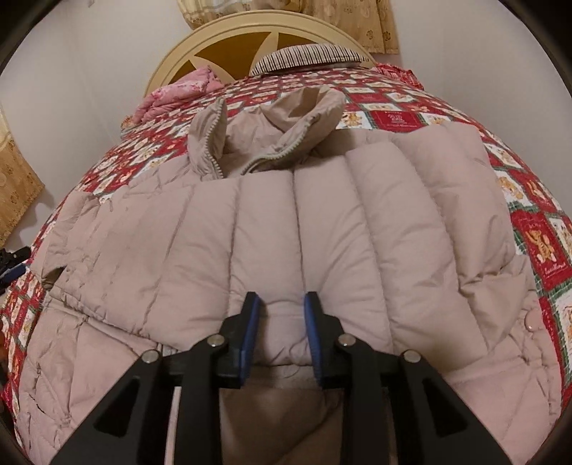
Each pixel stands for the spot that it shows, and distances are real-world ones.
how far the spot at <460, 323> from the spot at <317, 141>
Roughly 6.7 inches.

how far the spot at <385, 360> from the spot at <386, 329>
Roughly 1.0 inches.

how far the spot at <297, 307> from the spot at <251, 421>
Roughly 2.5 inches.

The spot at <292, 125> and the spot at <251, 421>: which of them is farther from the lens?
The spot at <292, 125>.

